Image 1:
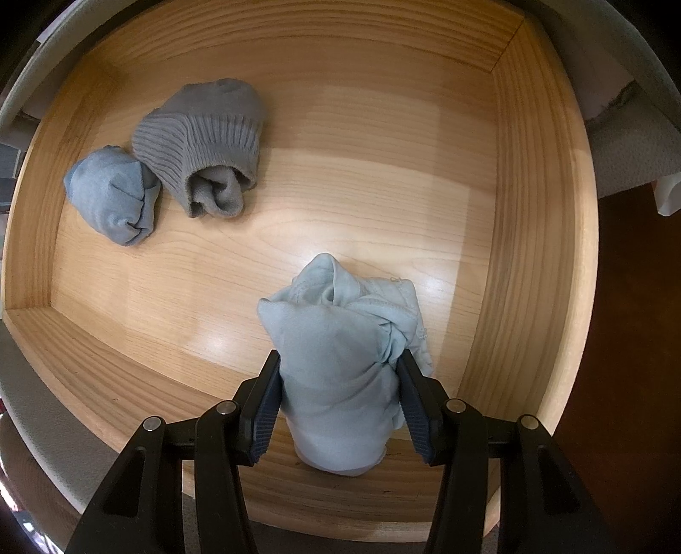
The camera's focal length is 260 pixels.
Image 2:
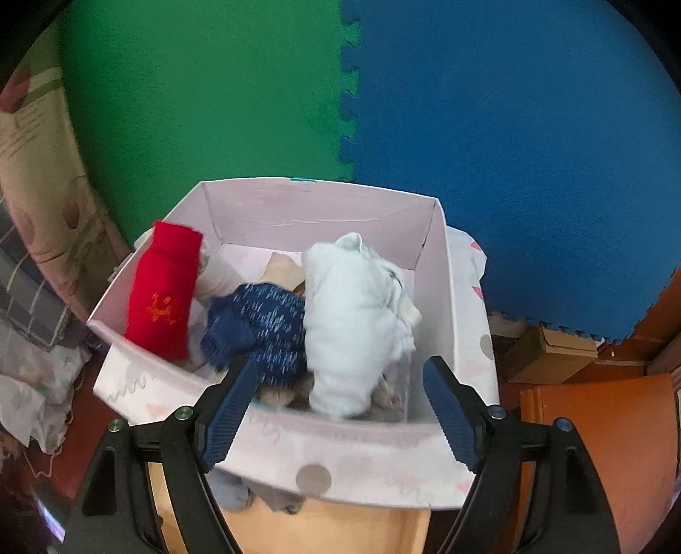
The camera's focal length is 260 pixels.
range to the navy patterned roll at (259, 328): 16 cm
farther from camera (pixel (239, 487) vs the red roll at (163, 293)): Pixel (239, 487)
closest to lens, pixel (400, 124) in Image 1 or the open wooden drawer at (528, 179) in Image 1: The open wooden drawer at (528, 179) in Image 1
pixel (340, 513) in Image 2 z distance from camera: 26 cm
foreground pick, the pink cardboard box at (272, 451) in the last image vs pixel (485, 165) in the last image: The pink cardboard box at (272, 451) in the last image
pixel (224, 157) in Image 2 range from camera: 38 cm
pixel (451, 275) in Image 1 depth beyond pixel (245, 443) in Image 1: 7 cm
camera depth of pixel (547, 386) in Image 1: 7 cm
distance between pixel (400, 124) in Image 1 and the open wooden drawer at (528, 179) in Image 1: 8 cm
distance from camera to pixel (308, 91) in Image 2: 28 cm
